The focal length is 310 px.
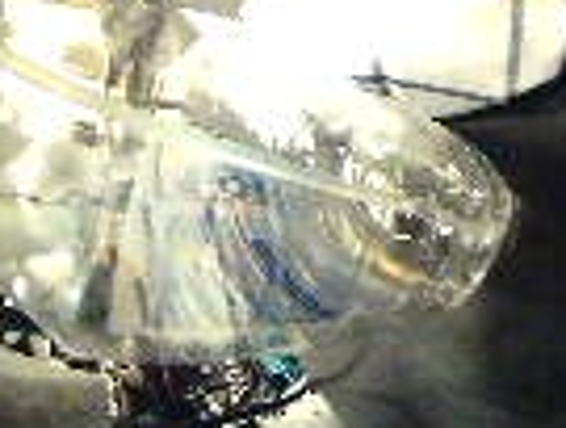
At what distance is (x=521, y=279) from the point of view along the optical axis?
4.33 inches

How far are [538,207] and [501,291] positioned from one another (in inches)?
1.68

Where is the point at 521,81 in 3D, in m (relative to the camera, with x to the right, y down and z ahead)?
(0.076, -0.040, 0.075)

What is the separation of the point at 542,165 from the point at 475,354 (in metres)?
0.098

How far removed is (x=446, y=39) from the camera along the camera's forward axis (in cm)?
8.5

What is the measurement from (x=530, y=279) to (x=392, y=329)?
0.289ft

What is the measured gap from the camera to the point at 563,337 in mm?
98

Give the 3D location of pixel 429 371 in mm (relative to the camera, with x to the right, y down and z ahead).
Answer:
(68, 90, 160)

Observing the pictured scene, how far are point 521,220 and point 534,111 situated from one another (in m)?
0.047

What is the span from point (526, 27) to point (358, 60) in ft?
0.227

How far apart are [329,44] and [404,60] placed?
0.044 metres

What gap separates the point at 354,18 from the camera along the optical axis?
11.3 centimetres

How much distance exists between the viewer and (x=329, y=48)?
0.130 metres

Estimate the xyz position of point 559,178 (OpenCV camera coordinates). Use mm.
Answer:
(102, -6, 89)

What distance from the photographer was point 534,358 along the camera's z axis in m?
0.111

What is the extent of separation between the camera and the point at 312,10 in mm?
138

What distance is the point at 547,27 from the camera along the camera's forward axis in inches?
2.44

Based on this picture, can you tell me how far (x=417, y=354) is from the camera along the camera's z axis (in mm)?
165
